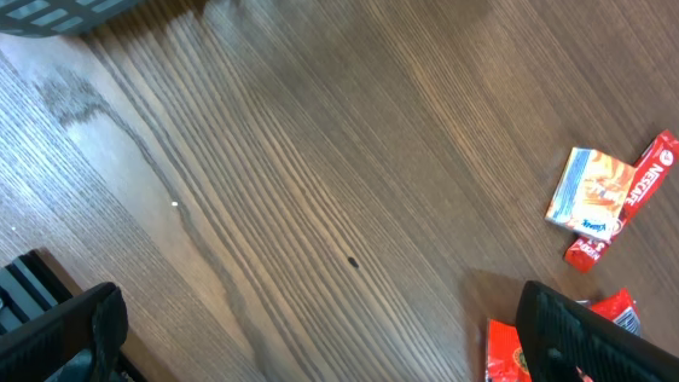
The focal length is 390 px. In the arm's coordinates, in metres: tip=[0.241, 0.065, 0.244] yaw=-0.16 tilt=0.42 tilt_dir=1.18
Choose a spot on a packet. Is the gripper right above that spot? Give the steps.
Packet: at (661, 156)
Spot straight below the gripper: (290, 189)
Error right in the image: about 0.357 m
Error up in the image: about 0.034 m
Image right, in the arm's axes = (cos(yaw), sin(yaw)) = (cos(-0.16), sin(-0.16)) = (0.987, -0.159)
Image up, in the arm's axes = (-sin(yaw), cos(yaw)) = (0.159, 0.987)
Move = error right * image right + error up * image up = 0.357 * (0.987, -0.159) + 0.034 * (0.159, 0.987) = (0.358, -0.023) m
New position = tip + move = (0.241, 0.065) + (0.358, -0.023) = (0.599, 0.042) m
Distance to move = sqrt(0.358^2 + (-0.023)^2) = 0.359 m
Lined up (within 0.02 m)? 0.359 >= 0.02, so no
